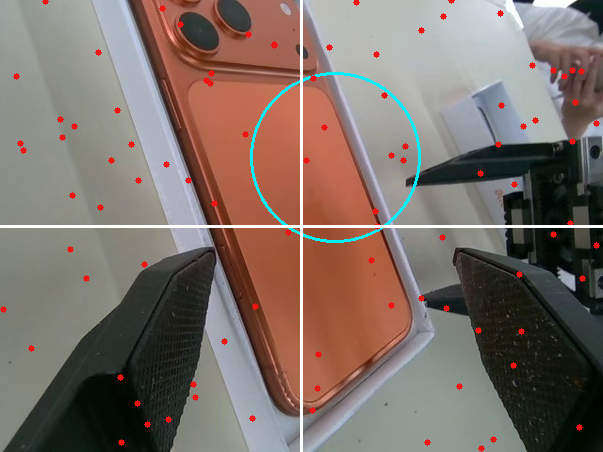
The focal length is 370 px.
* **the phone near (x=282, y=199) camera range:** 5 inches.
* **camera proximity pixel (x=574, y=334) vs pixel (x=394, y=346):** Pixel (x=574, y=334).
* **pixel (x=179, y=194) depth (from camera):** 4 inches.
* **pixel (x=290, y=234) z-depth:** 5 inches.
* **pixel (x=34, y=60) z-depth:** 5 inches.
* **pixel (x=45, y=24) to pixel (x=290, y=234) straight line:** 4 inches.
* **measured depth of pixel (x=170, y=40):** 4 inches.
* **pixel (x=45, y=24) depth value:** 5 inches.
